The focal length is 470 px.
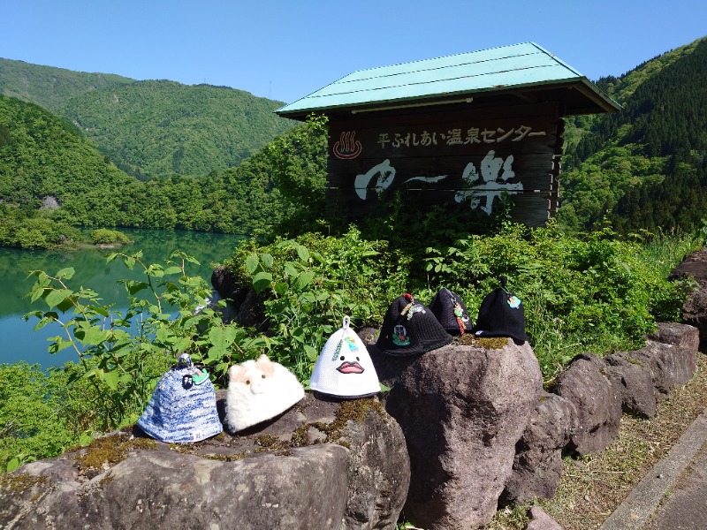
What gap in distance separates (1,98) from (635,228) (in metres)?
50.9

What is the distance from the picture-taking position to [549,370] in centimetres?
455

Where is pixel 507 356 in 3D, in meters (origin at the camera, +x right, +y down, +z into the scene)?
(1.02, 0.61, 3.13)

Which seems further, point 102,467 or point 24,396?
point 24,396

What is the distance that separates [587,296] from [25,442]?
20.2 ft

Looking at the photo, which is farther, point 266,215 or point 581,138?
point 581,138

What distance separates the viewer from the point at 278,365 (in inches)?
104

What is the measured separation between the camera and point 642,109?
48.8 meters

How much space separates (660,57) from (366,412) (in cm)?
8595

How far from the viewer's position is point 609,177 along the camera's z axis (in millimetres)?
35844

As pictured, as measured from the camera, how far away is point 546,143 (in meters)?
7.03

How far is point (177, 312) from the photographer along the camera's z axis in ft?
13.2

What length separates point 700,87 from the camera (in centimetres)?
4800

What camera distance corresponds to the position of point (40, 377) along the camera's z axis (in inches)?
257

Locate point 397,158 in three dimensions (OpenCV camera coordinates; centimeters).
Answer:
(79, -194, 855)

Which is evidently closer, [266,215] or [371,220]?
[371,220]

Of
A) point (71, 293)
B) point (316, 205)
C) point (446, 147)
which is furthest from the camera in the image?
point (316, 205)

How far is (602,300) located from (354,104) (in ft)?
16.2

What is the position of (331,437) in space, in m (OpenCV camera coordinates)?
(-0.11, 0.87, 2.36)

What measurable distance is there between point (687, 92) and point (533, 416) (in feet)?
191

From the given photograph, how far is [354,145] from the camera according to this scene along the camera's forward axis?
909cm

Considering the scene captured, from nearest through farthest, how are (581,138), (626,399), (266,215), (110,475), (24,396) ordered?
(110,475)
(626,399)
(24,396)
(266,215)
(581,138)

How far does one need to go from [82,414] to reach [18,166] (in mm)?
35165
